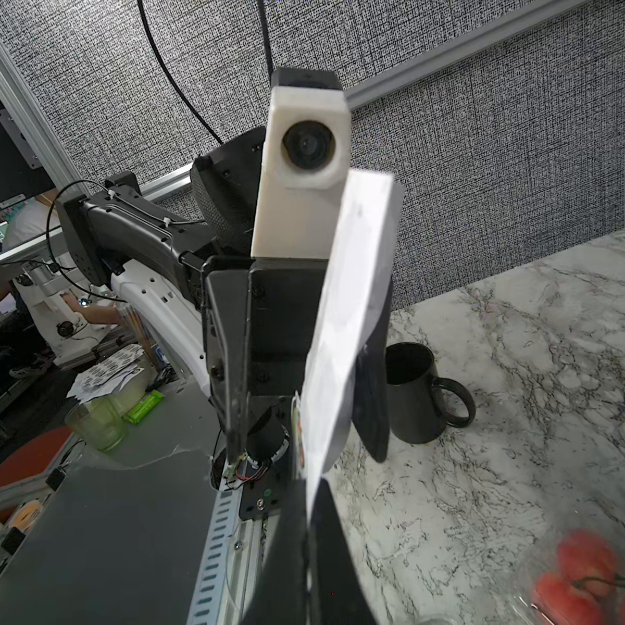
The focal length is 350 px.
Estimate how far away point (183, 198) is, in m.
0.714
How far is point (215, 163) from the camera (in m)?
0.227
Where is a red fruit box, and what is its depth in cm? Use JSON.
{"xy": [588, 578], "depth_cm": 27.1}
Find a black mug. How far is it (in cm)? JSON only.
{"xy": [417, 415], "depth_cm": 45.1}
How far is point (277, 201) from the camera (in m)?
0.149
